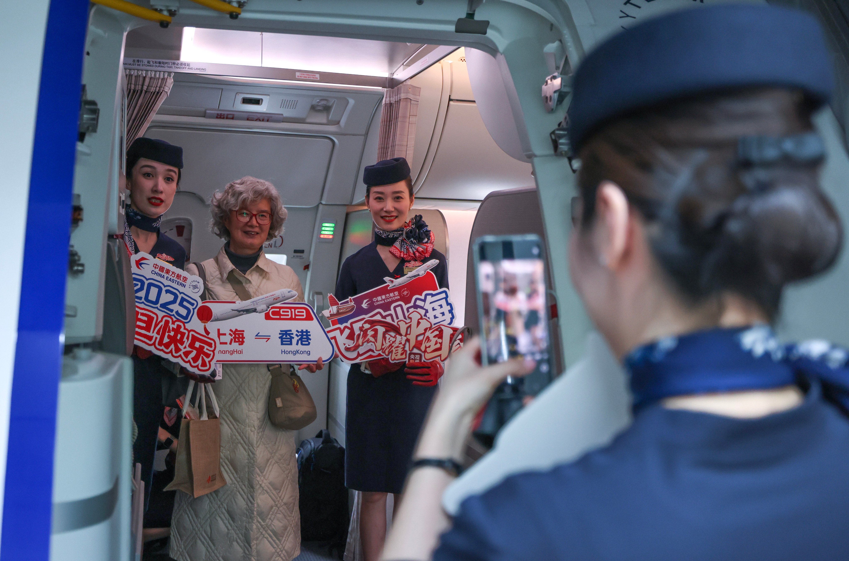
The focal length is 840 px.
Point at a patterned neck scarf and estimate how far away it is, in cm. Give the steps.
Pixel: (408, 240)
Edge pixels: (374, 239), (434, 239)
Span in the image = 434 - 374 = 60 px
Physical span ≈ 22.8 cm
Distance = focal length * physical span / span in the image = 840 * 22.8 / 60 = 319.2 cm
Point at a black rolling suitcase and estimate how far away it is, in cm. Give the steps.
Pixel: (323, 491)
Edge pixels: (319, 431), (340, 557)
Span in the image = sqrt((340 - 319)^2 + (557 - 431)^2) = 128 px
Physical span ≈ 55.0 cm
Distance = focal length * physical span / span in the image = 840 * 55.0 / 128 = 360.9 cm
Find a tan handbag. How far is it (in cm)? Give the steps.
Pixel: (283, 384)
Edge pixels: (232, 271), (301, 427)
Span in the image = sqrt((301 - 232)^2 + (427 - 271)^2) = 171 px
Physical span ≈ 59.6 cm
Distance = focal length * physical span / span in the image = 840 * 59.6 / 171 = 292.8 cm
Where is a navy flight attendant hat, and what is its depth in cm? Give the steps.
Pixel: (154, 153)
Edge pixels: (126, 152), (182, 154)
Span in the image = sqrt((182 - 126)^2 + (154 - 152)^2) = 56 px
Physical span ≈ 20.0 cm
Distance = focal length * physical span / span in the image = 840 * 20.0 / 56 = 300.0 cm
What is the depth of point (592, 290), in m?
1.352
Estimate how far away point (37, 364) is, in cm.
159.7
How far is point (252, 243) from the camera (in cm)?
305.6
